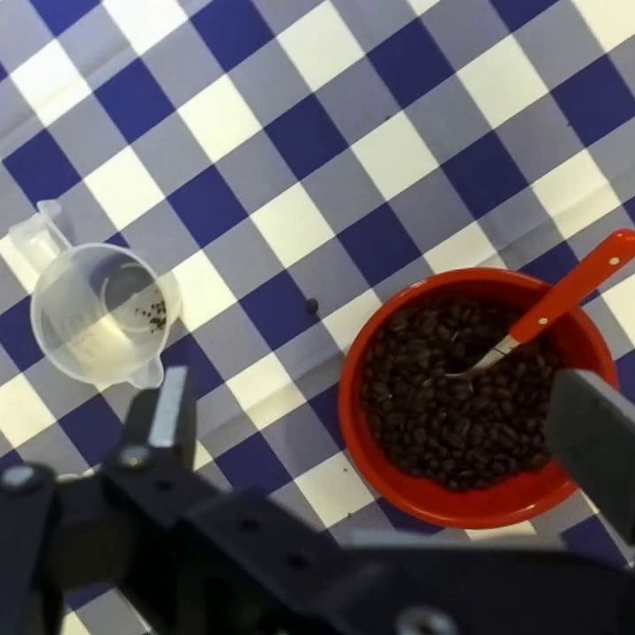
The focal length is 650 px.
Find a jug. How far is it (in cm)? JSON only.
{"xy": [104, 305], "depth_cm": 46.5}
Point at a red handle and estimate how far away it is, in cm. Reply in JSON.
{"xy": [551, 307], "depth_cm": 36.3}
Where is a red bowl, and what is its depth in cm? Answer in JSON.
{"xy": [512, 501], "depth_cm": 40.7}
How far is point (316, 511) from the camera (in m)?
0.473
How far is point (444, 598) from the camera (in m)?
0.080
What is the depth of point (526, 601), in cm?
8.6
